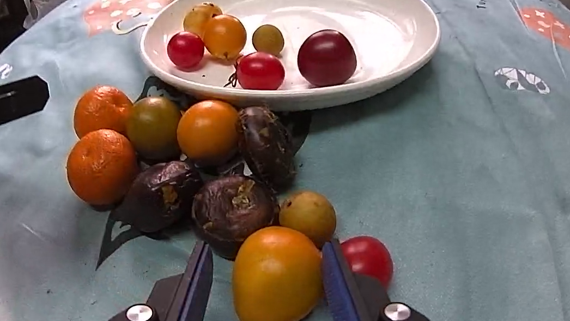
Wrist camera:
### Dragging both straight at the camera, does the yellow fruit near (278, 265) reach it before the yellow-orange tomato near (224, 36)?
yes

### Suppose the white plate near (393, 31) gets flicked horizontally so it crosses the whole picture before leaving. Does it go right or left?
left

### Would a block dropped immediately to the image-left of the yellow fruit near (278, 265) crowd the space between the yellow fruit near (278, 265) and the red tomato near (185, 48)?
yes

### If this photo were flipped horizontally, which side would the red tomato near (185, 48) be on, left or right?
right

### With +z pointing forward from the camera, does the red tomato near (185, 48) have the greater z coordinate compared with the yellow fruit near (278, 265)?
yes

